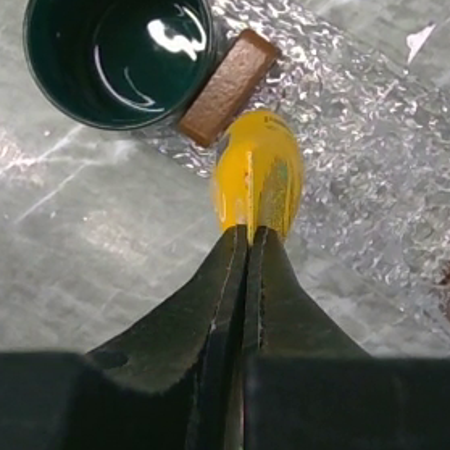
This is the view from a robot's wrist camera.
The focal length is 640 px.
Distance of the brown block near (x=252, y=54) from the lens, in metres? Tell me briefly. Roughly 0.299 m.
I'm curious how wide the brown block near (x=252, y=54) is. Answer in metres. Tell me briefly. Probably around 0.020 m.
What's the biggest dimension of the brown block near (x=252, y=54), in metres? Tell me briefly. It's about 0.059 m long.
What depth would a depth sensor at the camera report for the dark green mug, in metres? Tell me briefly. About 0.369 m.
